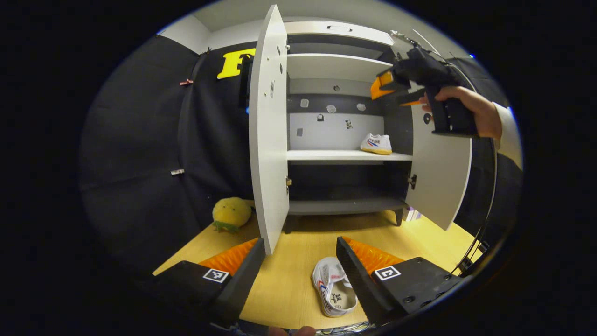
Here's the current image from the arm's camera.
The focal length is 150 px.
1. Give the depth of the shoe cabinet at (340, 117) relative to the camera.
27.3 inches
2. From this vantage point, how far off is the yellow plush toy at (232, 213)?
21.1 inches
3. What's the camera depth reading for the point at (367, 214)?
24.6 inches
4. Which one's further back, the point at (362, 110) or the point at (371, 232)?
the point at (362, 110)
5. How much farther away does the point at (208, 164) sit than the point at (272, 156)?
22.1 inches
